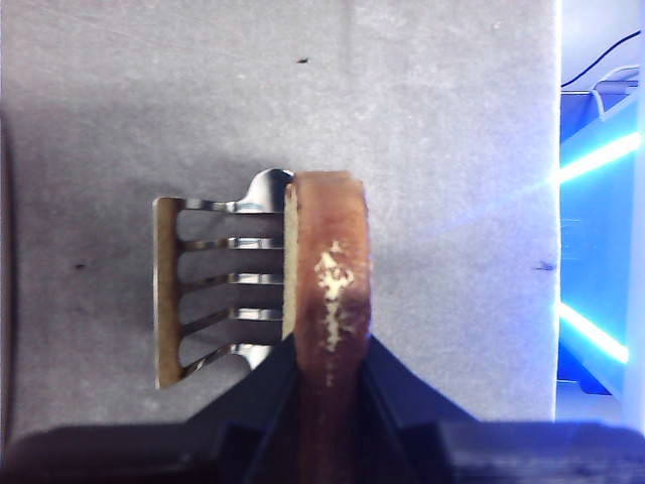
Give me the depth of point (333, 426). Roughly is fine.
10 cm

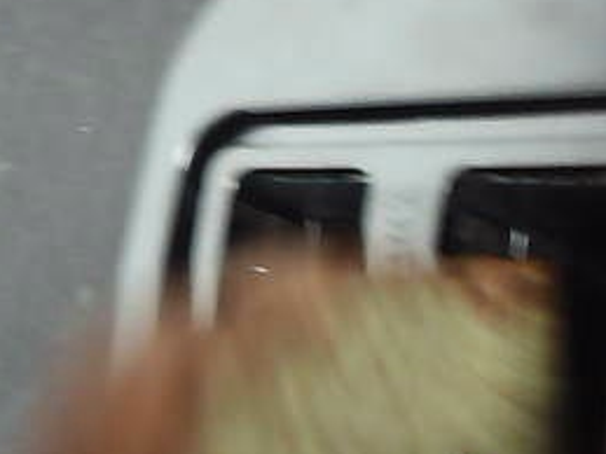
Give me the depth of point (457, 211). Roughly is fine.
21 cm

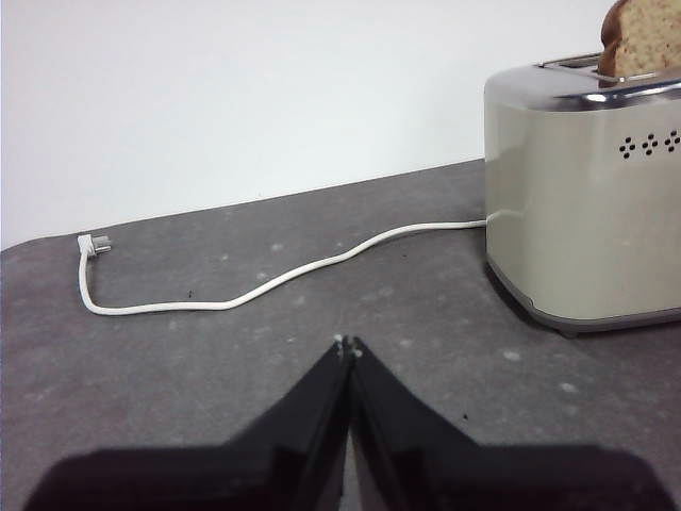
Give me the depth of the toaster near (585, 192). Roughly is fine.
30 cm

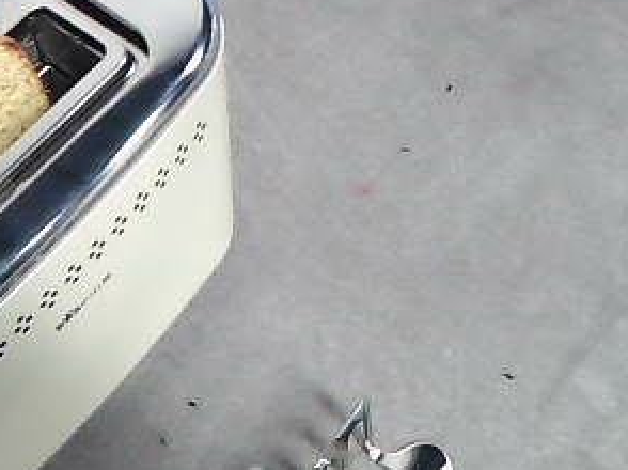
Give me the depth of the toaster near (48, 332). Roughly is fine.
37 cm

